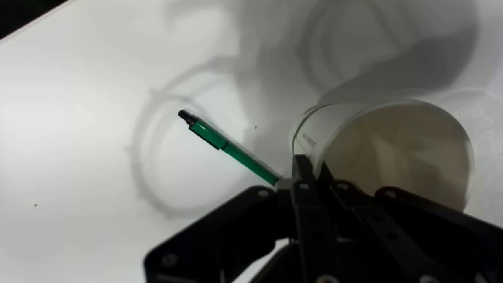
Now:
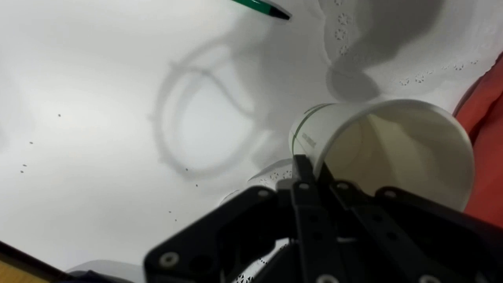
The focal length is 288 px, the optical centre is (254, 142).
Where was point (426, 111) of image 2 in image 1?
moved
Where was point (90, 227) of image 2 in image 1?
out of view
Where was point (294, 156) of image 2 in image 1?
on the gripper
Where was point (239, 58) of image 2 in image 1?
hidden
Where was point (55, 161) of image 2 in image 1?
[10, 246]
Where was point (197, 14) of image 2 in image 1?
[205, 165]
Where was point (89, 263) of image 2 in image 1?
out of view
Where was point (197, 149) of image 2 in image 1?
hidden
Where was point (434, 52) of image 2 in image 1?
hidden
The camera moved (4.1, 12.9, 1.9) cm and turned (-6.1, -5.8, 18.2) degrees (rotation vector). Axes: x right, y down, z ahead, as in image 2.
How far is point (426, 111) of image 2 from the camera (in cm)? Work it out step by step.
In image 1: it moved, so can't triangulate
Depth: about 15.3 cm
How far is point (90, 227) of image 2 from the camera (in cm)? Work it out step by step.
In image 1: out of view, so can't triangulate
Depth: about 37.7 cm
